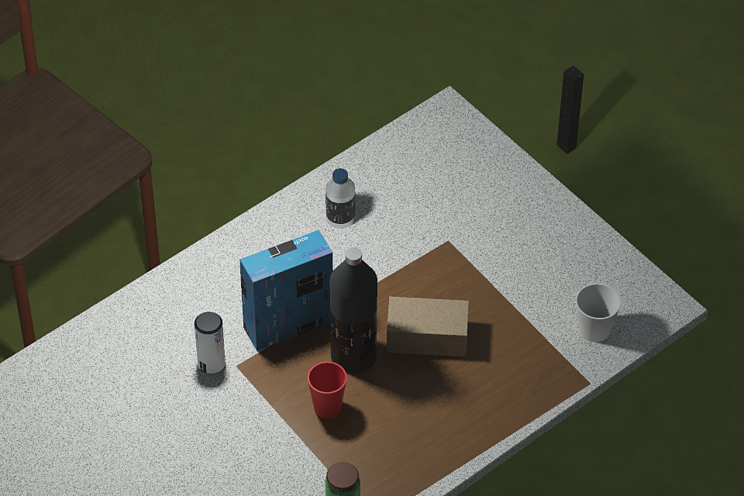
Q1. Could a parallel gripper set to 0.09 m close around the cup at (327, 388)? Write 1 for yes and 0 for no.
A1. 1

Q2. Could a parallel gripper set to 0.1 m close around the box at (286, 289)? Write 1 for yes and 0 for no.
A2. 0

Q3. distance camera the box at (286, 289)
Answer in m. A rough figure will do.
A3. 4.7 m

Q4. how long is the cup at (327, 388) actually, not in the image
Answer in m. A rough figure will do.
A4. 0.1 m

